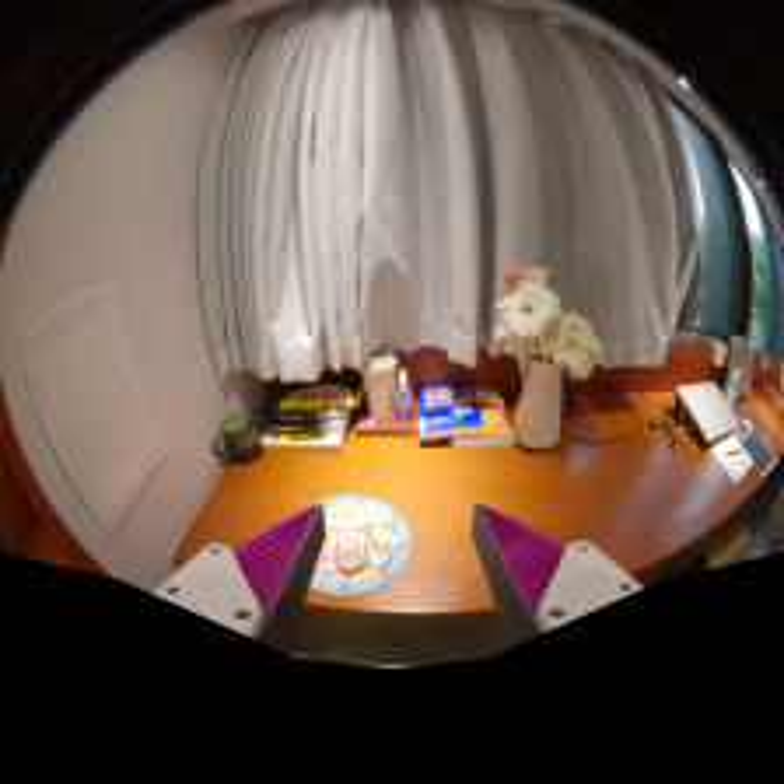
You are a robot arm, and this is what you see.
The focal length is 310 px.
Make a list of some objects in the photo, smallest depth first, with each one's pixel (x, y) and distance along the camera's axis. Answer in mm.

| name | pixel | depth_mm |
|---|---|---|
| round blue placemat | [365, 547] | 455 |
| white flower | [568, 341] | 501 |
| white flower | [530, 306] | 502 |
| white flower | [540, 274] | 515 |
| pink flower | [523, 274] | 524 |
| white flower | [523, 348] | 548 |
| white flower vase | [537, 414] | 622 |
| dark green mug | [239, 439] | 647 |
| black cable | [589, 435] | 662 |
| beige container | [379, 372] | 702 |
| yellow book | [495, 418] | 709 |
| clear plastic bottle | [404, 400] | 721 |
| blue book | [449, 407] | 738 |

